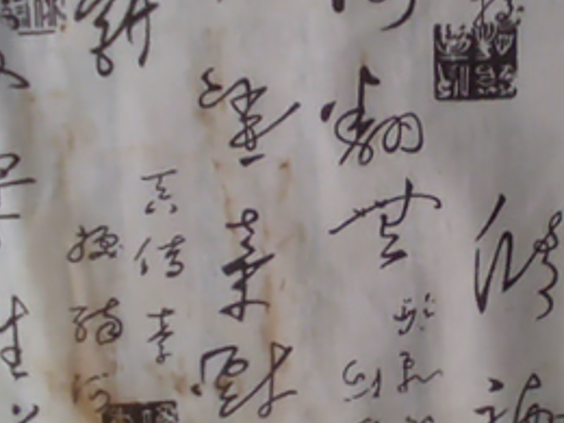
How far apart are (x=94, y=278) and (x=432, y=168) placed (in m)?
0.143

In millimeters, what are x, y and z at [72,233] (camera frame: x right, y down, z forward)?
(-82, 9, 407)

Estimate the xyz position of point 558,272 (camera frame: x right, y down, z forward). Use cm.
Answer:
(10.5, 2.3, 36.2)

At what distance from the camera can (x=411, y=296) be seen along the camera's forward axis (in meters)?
0.375

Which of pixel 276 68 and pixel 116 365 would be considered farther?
pixel 116 365

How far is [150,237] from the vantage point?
1.313 ft

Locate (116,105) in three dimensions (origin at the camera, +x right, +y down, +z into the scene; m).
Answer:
(-0.063, -0.041, 0.398)

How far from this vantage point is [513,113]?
1.192 feet

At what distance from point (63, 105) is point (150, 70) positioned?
3.7 cm

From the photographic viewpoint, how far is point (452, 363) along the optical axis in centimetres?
37.3

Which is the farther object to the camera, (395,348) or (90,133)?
(90,133)

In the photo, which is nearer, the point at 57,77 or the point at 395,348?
the point at 395,348

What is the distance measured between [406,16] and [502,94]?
46mm

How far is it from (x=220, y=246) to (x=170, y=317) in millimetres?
36

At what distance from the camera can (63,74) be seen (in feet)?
1.318

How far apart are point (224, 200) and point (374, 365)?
3.43 inches

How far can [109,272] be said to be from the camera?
1.330ft

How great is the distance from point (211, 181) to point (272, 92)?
0.139ft

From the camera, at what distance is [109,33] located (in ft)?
1.300

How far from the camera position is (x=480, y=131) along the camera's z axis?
365 mm

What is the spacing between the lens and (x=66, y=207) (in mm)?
406
